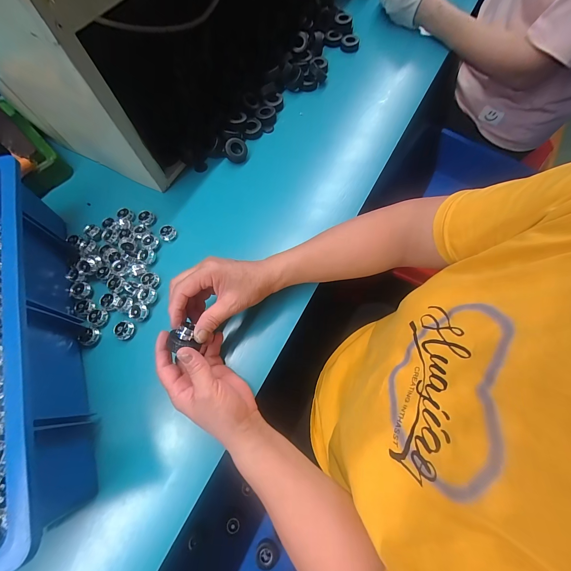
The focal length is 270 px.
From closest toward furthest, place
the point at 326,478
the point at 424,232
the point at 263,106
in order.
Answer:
the point at 326,478 → the point at 424,232 → the point at 263,106

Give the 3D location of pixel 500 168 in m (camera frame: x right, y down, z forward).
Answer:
(0.565, -0.308, 0.716)

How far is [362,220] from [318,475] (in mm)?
301

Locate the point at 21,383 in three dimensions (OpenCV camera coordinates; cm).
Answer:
(-24.8, 9.2, 25.6)

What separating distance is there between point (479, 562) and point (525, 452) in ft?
0.208

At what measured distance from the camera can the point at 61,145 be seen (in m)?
0.529

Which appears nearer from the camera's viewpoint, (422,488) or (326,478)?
(422,488)

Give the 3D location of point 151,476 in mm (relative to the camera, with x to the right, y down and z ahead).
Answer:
(-193, 276, 393)

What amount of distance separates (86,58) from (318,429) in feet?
1.879

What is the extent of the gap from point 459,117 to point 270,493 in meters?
0.910

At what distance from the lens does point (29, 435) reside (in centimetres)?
24.0

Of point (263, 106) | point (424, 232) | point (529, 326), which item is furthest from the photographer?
point (263, 106)

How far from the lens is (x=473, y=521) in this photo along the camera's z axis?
0.156m

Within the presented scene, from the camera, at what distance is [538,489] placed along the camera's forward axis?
13.9 centimetres

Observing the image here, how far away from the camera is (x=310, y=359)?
58.5 cm

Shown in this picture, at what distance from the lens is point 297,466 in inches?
11.22

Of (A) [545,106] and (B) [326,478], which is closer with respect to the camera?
(B) [326,478]

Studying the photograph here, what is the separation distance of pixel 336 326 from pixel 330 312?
0.032 m

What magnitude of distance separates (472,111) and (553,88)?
0.486ft

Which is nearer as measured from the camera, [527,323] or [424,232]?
[527,323]

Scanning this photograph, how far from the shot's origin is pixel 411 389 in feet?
0.770

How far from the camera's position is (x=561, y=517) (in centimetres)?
12.9

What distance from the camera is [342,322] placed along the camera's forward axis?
1.930 feet
